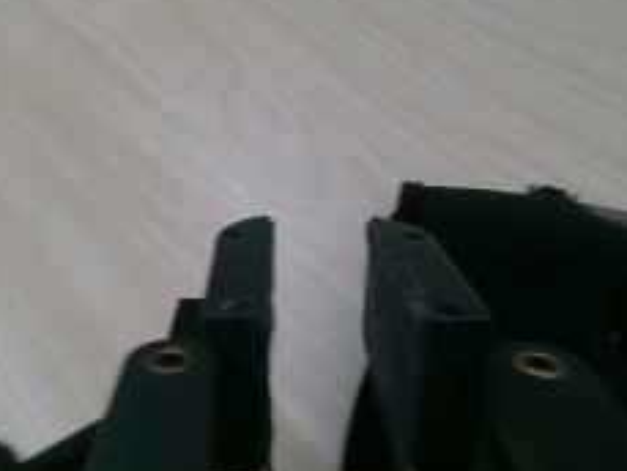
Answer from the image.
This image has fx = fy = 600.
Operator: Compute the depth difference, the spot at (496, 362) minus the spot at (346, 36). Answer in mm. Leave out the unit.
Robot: -156
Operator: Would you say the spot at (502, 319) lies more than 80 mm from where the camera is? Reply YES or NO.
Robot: YES
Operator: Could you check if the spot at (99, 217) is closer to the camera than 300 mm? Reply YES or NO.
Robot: YES
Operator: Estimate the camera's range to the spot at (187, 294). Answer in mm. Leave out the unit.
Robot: 165
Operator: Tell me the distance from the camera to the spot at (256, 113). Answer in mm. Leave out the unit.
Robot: 205
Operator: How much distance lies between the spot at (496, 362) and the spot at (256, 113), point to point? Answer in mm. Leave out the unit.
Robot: 149
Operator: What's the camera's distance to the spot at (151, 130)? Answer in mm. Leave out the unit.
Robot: 198
